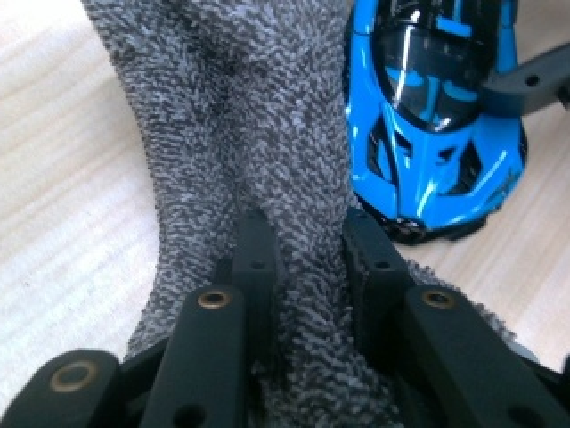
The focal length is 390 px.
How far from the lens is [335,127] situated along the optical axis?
0.09 metres

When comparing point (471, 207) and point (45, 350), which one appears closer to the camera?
point (45, 350)

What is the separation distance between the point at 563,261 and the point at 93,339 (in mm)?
166

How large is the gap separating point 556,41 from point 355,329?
0.622ft

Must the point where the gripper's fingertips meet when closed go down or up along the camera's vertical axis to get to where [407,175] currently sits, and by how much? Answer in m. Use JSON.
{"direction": "up", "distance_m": 0.020}

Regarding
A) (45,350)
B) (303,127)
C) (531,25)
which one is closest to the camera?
(303,127)

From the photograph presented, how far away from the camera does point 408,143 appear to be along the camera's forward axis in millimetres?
127

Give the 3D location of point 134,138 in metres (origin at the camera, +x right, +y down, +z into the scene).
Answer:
(-0.051, -0.026, 0.129)

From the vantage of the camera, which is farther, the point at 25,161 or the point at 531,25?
the point at 531,25

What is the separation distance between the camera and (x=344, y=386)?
0.07 meters

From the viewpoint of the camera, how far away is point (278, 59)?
8.2cm

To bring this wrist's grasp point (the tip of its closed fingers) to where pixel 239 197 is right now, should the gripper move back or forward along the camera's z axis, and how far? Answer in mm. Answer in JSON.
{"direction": "back", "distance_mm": 24}

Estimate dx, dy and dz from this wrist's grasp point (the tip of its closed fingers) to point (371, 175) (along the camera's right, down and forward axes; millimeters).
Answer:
(23, -20, 13)

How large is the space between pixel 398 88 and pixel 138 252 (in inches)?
3.90

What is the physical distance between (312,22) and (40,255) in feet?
0.33

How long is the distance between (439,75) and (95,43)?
0.397 ft

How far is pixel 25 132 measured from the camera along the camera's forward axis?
0.399 feet

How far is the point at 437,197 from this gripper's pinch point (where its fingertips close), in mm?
49

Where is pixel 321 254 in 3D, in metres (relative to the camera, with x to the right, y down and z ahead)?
(0.007, 0.008, 0.079)

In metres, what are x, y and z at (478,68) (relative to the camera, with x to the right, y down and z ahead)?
(0.065, -0.049, 0.132)

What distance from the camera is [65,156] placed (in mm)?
122

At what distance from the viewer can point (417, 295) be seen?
0.07m

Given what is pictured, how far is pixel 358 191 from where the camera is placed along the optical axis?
0.13 meters

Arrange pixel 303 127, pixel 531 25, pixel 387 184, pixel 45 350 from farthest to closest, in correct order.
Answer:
pixel 531 25 > pixel 387 184 > pixel 45 350 > pixel 303 127

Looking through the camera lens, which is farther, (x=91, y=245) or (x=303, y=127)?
(x=91, y=245)

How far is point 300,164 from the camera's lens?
81mm

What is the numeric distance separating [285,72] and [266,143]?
0.052 ft
